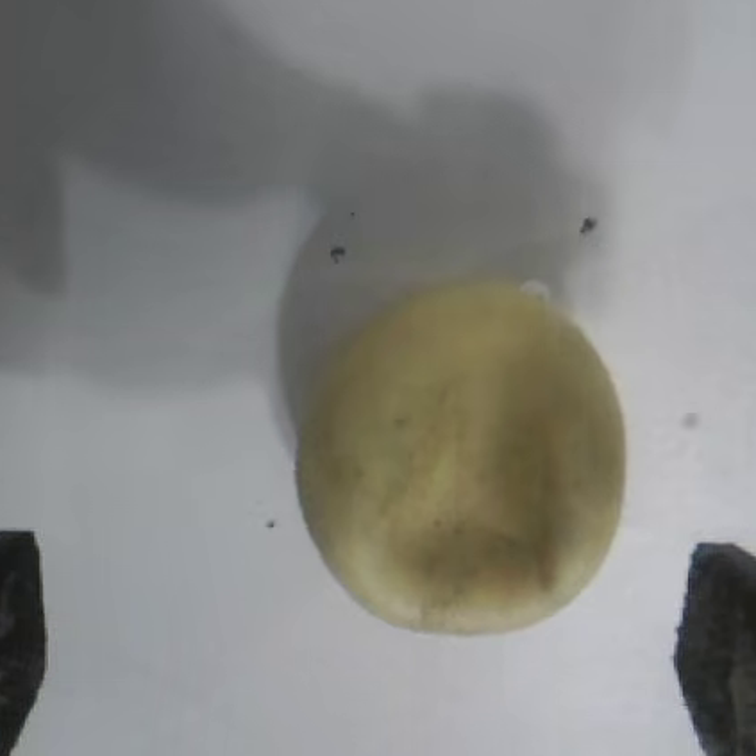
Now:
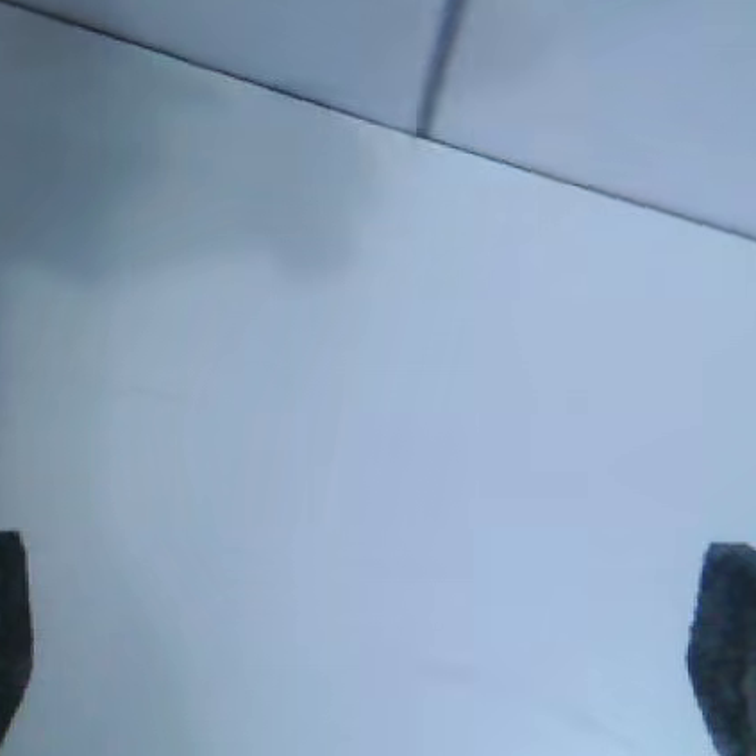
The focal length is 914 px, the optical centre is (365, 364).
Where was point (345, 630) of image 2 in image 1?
out of view
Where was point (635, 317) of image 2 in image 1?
out of view
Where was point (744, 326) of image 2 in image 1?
out of view
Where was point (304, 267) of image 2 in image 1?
out of view
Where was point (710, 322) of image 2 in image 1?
out of view
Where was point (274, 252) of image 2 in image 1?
out of view
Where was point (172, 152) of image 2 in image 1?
out of view
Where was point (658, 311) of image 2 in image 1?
out of view
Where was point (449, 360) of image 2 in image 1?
out of view
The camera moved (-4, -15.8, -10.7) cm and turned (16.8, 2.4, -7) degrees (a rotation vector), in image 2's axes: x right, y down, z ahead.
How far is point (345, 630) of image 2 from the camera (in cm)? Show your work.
In image 1: out of view, so can't triangulate
Estimated depth ≈ 29.8 cm
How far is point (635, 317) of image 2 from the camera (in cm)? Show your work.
In image 1: out of view, so can't triangulate
Estimated depth ≈ 33.0 cm
